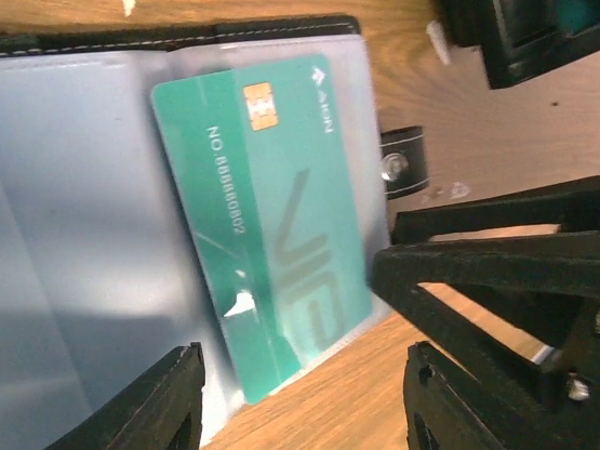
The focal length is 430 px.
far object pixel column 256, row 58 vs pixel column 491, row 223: pixel column 491, row 223
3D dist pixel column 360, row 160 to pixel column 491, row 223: 0.061 m
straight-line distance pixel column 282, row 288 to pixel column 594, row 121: 0.373 m
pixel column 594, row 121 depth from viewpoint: 0.363 m
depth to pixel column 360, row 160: 0.132 m
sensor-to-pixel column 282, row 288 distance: 0.118 m
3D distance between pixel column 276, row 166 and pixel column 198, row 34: 0.039 m
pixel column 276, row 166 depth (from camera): 0.110 m
